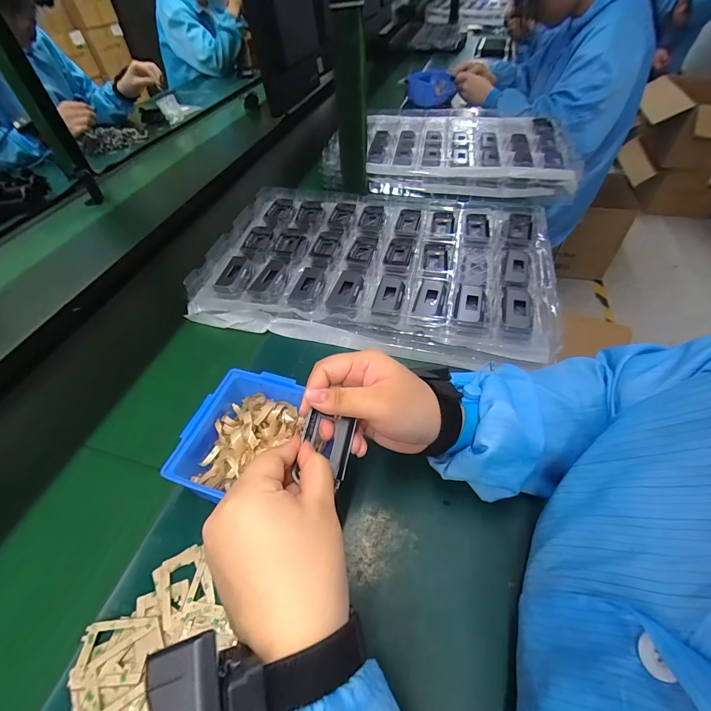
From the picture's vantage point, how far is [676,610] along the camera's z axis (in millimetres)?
180

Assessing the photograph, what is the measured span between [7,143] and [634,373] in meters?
1.427

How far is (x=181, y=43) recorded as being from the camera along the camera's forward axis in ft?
4.983

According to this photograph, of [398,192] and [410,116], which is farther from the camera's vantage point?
[410,116]

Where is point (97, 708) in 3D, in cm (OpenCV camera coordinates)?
(-17.9, 24.5, 24.1)

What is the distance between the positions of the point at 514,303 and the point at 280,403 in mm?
320

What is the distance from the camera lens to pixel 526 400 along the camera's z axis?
31.8 cm

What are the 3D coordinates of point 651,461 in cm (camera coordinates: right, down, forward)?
(19.8, 7.1, 23.3)

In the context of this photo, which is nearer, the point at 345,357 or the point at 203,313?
the point at 345,357

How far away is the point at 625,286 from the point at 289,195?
1571 mm

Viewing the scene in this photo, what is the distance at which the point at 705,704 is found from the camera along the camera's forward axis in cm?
14.1

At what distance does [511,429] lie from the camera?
0.911ft

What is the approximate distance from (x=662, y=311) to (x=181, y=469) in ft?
6.200

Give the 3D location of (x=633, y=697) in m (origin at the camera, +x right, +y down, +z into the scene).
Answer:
(0.132, 0.162, 0.166)

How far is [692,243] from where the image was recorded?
1562mm

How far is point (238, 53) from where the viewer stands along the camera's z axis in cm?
153.8

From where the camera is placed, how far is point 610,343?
3.236ft

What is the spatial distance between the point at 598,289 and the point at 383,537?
1.657m

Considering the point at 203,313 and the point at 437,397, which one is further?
the point at 203,313

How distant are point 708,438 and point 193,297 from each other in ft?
1.810

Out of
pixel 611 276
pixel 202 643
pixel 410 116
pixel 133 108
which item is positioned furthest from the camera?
pixel 611 276

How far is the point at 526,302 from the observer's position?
0.454 meters

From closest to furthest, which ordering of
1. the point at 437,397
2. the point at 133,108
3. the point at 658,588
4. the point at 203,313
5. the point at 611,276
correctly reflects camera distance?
the point at 658,588 → the point at 437,397 → the point at 203,313 → the point at 133,108 → the point at 611,276
